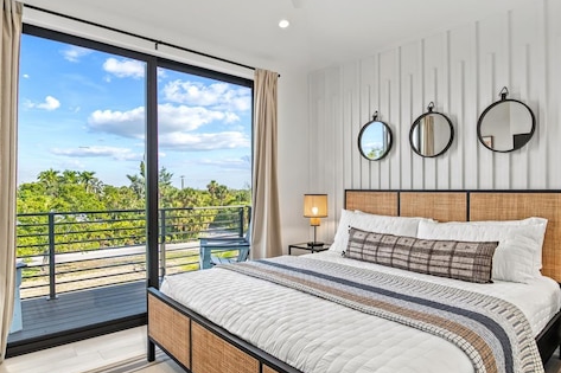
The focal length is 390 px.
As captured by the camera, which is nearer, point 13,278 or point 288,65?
point 13,278

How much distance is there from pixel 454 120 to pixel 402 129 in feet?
1.82

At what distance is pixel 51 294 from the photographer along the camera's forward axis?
381 cm

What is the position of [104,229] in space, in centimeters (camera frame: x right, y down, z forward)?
(-170, 42, 390)

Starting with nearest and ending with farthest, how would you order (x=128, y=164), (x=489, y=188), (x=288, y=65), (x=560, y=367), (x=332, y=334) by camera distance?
(x=332, y=334) < (x=560, y=367) < (x=489, y=188) < (x=128, y=164) < (x=288, y=65)

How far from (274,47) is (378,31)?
1165 mm

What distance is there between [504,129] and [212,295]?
8.58 ft

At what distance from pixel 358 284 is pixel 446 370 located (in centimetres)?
108

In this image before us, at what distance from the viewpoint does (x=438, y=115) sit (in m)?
3.53

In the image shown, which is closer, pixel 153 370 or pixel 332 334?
pixel 332 334

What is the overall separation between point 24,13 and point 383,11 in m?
2.90

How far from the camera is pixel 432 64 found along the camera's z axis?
360 cm

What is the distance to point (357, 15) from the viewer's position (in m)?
3.67

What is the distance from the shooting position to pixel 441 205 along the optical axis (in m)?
3.47

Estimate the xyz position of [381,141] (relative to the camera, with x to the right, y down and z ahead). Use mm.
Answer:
(1069, -476, 4029)

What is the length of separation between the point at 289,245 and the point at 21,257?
102 inches

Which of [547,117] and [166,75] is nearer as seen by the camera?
[547,117]

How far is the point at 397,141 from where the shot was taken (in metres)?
3.93

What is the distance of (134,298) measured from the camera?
13.6 ft

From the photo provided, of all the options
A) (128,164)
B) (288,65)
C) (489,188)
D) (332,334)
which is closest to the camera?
(332,334)

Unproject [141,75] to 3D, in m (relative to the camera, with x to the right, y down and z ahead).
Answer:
(-1.29, -1.05, 3.74)

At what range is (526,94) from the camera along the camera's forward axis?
299 cm

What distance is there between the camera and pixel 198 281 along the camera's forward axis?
2.65m
